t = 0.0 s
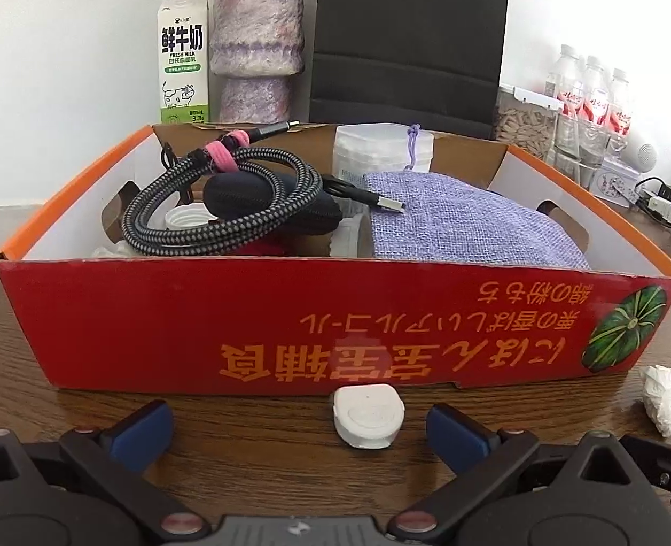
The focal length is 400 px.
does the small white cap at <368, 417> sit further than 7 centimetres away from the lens yes
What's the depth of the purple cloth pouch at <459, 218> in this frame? Maybe 19.4 centimetres.
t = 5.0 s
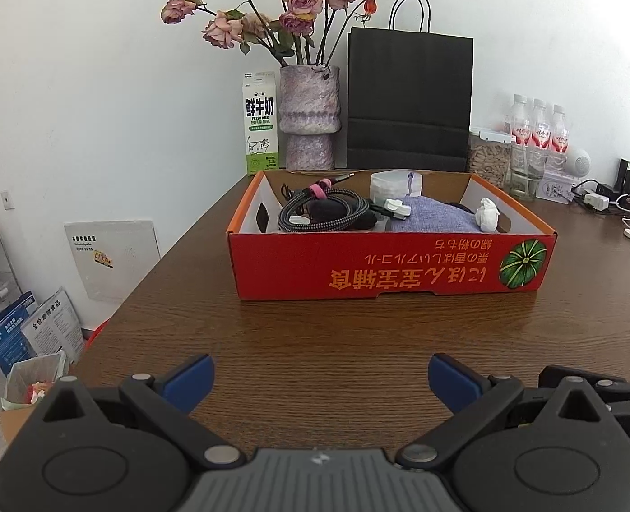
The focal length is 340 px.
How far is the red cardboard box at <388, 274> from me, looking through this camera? The red cardboard box at <388, 274> sits about 30.2 centimetres away.
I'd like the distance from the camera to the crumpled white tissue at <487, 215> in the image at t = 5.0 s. About 33.2 centimetres.
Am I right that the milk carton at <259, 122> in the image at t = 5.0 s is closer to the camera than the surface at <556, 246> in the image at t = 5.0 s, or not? no
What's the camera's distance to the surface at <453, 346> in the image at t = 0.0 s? Maybe 15.6 centimetres.
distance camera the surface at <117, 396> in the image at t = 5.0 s 8.2 centimetres from the camera.
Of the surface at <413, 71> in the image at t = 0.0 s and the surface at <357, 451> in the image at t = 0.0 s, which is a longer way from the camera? The surface at <413, 71> in the image at t = 0.0 s is farther.
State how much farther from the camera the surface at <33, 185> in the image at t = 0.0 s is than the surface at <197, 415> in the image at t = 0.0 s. Approximately 52.7 centimetres.
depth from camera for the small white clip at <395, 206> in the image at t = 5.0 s That's 34.7 centimetres.
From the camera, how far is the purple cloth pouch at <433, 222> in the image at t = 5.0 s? Maybe 33.7 centimetres.
